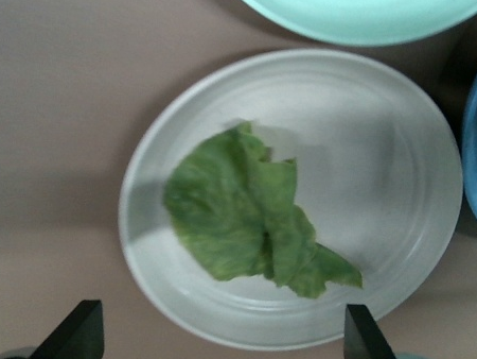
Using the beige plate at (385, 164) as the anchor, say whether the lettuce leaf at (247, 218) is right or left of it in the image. Left
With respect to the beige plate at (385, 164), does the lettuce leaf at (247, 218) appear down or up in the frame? Down
